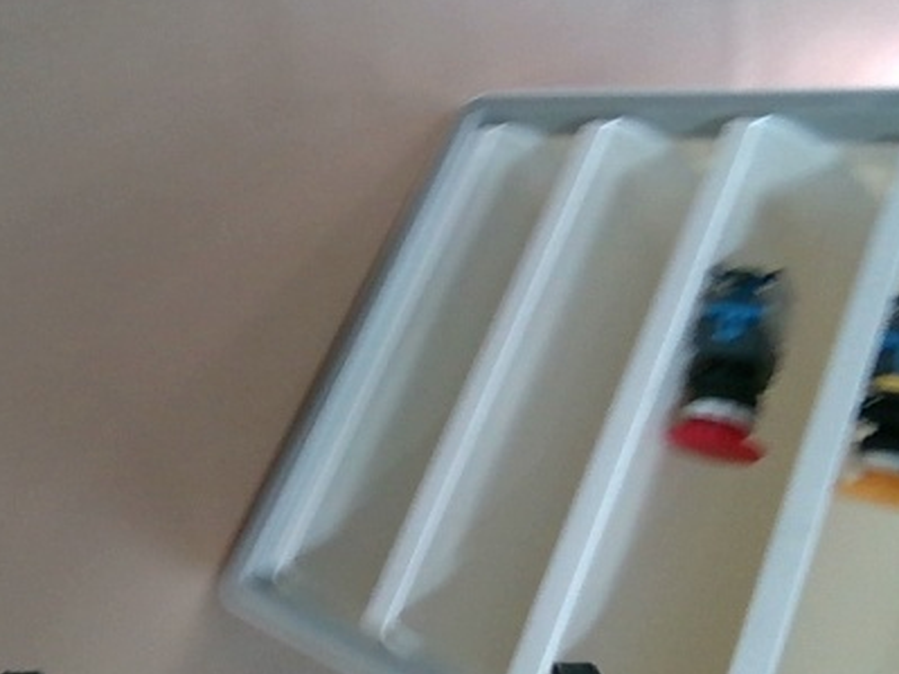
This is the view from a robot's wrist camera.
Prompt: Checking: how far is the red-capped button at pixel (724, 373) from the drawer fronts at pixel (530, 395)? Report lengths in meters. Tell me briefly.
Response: Straight line: 0.079 m.

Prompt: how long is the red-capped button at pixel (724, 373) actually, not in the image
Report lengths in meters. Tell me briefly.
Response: 0.081 m, roughly.

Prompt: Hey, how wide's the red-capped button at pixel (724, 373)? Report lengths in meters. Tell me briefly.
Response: Around 0.033 m across.

